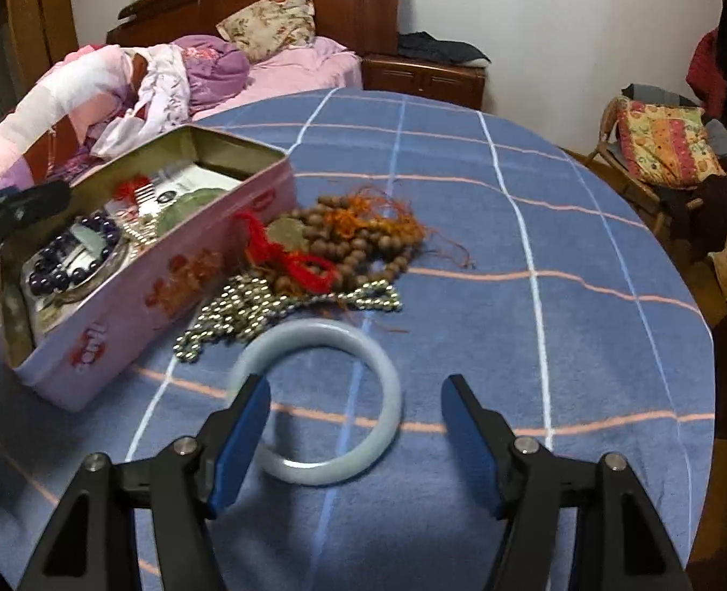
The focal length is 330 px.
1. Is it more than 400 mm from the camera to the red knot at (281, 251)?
Nope
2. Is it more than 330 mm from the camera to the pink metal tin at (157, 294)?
Nope
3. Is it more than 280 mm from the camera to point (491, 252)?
Nope
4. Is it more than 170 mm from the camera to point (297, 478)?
Nope
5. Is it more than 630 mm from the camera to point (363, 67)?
Yep
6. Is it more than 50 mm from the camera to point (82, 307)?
Yep
